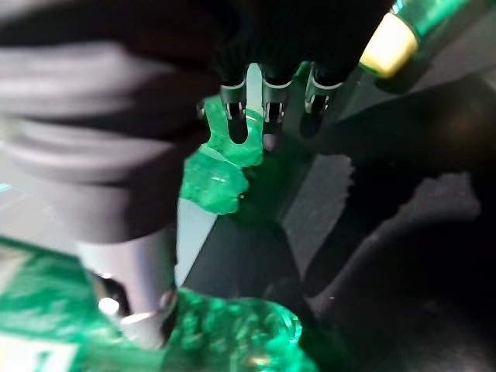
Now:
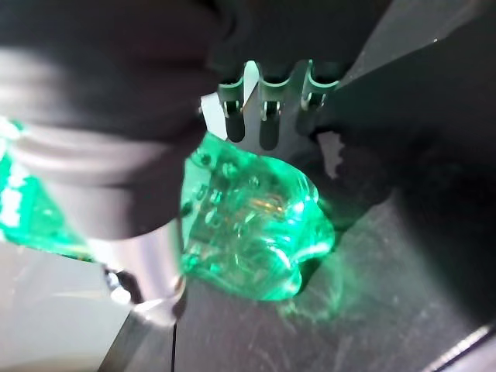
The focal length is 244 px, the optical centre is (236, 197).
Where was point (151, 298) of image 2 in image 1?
on the gripper
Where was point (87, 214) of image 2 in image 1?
on the gripper
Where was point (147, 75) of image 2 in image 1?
on the gripper
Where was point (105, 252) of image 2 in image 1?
on the gripper
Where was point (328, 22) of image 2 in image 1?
on the gripper
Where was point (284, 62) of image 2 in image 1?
on the gripper
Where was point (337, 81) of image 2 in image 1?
on the gripper
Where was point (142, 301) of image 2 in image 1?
on the gripper
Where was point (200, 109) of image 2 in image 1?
on the gripper
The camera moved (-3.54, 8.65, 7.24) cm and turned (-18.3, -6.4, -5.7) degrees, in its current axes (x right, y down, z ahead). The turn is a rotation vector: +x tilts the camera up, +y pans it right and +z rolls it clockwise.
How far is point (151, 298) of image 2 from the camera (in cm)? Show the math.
Same point in image 1: it moves with the camera, so can't triangulate
Depth: about 7.9 cm
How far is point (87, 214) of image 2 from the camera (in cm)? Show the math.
Same point in image 1: it moves with the camera, so can't triangulate
Depth: about 5.8 cm
